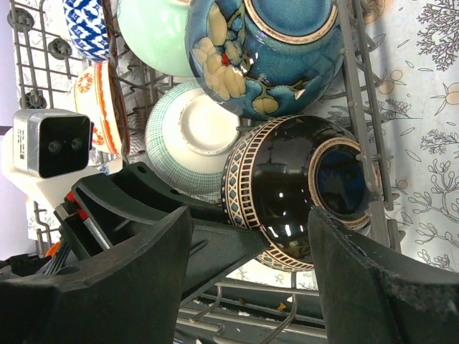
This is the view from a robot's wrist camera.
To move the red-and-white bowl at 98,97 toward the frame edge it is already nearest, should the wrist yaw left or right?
right
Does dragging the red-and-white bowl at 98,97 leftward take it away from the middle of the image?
yes
